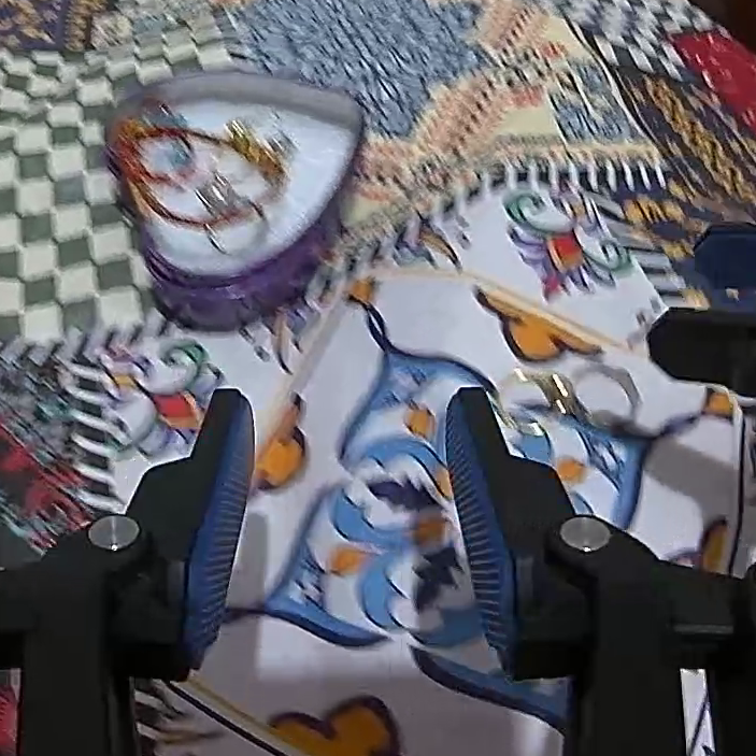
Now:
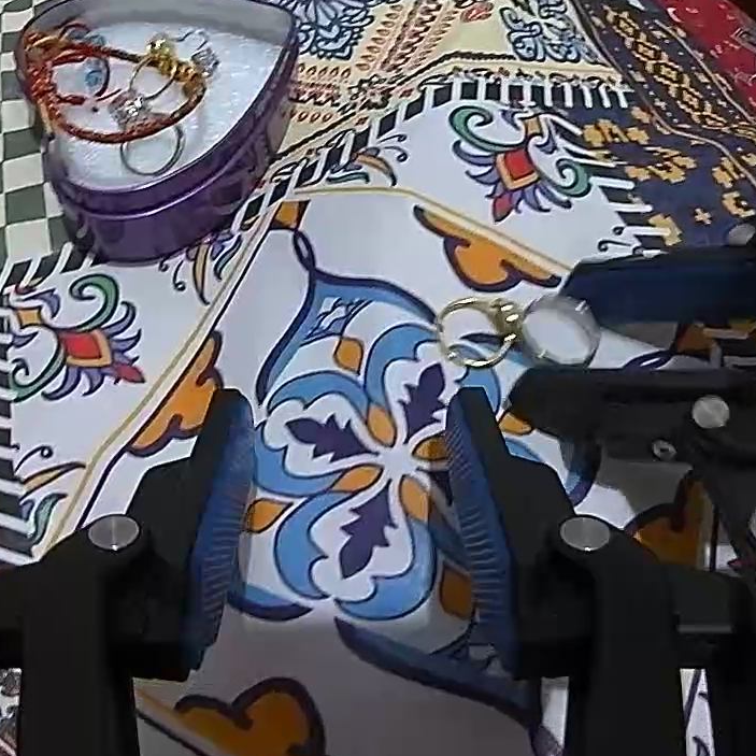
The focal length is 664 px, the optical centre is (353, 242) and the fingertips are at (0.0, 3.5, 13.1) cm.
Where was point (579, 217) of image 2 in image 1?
[620, 294]
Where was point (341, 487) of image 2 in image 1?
[416, 538]
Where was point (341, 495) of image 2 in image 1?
[416, 544]
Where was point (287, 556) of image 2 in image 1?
[369, 595]
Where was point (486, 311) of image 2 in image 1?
[540, 383]
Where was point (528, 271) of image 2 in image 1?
[576, 346]
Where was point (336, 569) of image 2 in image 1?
[410, 605]
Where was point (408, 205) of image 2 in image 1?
[469, 288]
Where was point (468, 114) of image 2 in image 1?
[521, 199]
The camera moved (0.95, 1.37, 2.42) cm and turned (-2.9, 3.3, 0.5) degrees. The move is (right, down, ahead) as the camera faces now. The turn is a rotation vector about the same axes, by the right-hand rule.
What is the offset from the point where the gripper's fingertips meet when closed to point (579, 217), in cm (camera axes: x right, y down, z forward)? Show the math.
In image 1: (620, 294)
Lens distortion: too large to triangulate
Depth by eye ≈ 19.0 cm
Right of the camera ≈ 6.7 cm
Down from the camera ≈ -0.7 cm
From the fingertips = (right, down, depth) - fingertips = (6.7, -0.7, 19.0) - (0.0, 3.5, 13.1) = (6.7, -4.2, 5.9) cm
Between the fingers? no
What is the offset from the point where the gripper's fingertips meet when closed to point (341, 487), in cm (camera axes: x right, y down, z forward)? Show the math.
In image 1: (416, 538)
Lens distortion: too large to triangulate
Depth by eye ≈ 13.3 cm
Right of the camera ≈ -0.2 cm
Down from the camera ≈ 5.2 cm
From the fingertips = (right, down, depth) - fingertips = (-0.2, 5.2, 13.3) - (0.0, 3.5, 13.1) = (-0.2, 1.7, 0.2) cm
Between the fingers? maybe
